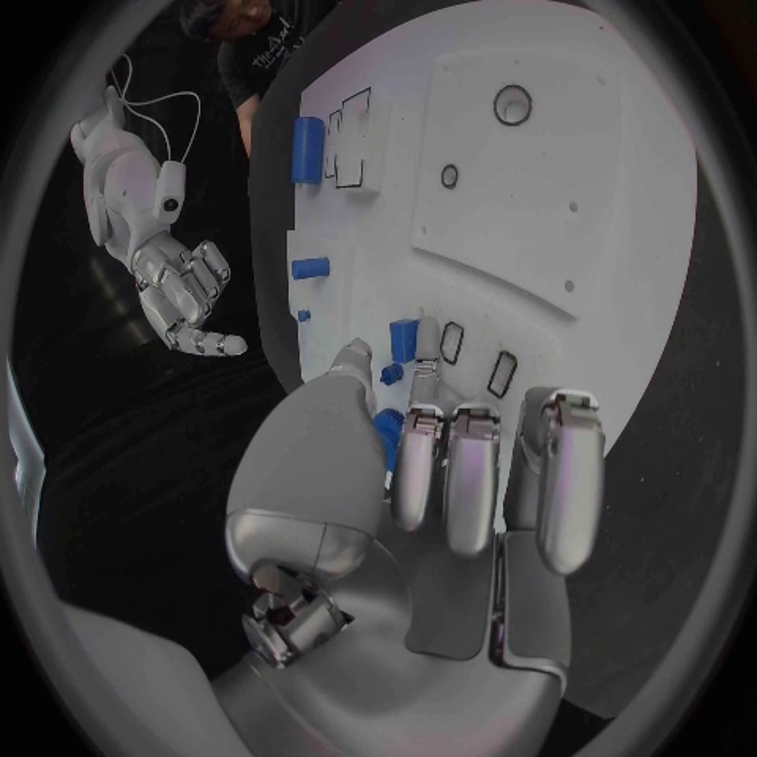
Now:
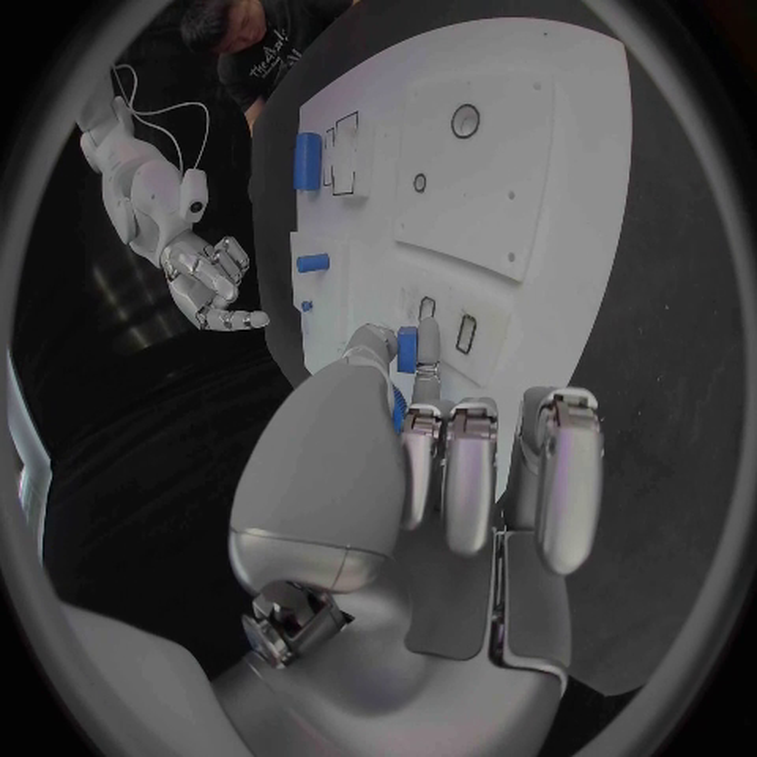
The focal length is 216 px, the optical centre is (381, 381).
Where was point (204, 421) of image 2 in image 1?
[198, 425]
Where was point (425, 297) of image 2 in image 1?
[450, 322]
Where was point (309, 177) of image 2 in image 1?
[309, 168]
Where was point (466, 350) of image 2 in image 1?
[500, 394]
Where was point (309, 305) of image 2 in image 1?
[307, 314]
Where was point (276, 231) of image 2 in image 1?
[273, 228]
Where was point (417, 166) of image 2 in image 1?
[446, 155]
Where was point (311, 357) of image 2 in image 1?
[307, 370]
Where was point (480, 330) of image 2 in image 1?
[521, 371]
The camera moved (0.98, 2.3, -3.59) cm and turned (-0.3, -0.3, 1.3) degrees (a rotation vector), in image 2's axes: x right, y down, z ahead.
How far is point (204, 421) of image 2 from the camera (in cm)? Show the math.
Same point in image 1: (198, 425)
Lens distortion: too large to triangulate
Estimated depth ≈ 74.9 cm
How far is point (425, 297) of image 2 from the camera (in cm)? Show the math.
Same point in image 1: (450, 322)
Lens distortion: too large to triangulate
Estimated depth ≈ 17.4 cm
